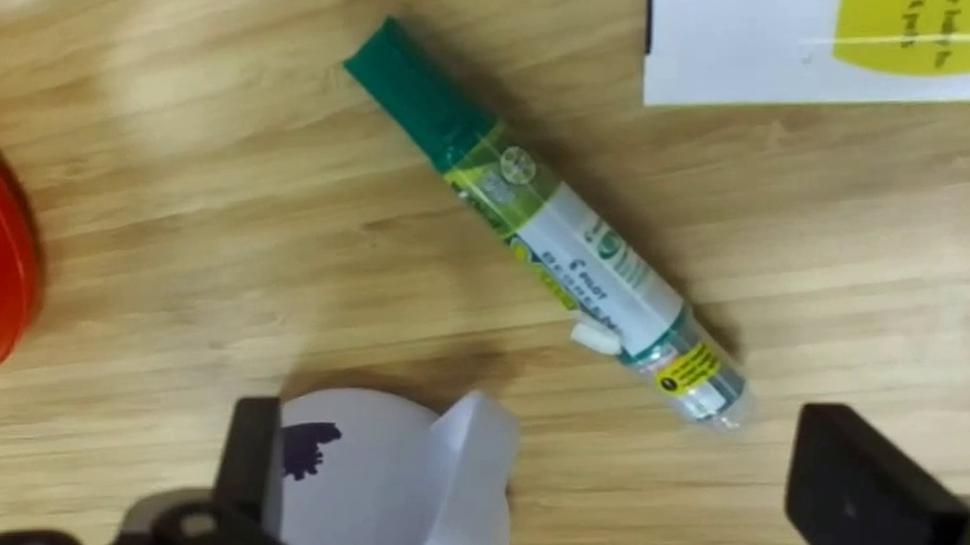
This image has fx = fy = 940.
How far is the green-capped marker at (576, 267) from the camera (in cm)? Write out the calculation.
True span ≈ 13.7 cm
Opposite edges: (356, 52), (739, 426)
Span in pixels = √((739 − 356)² + (426 − 52)²) = 535 px
Depth = focal length × true span ÷ span in pixels = 940 × 13.7 ÷ 535 = 24.1 cm
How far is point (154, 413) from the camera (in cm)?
33.6
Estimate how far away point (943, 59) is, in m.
0.193
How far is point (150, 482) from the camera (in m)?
0.360
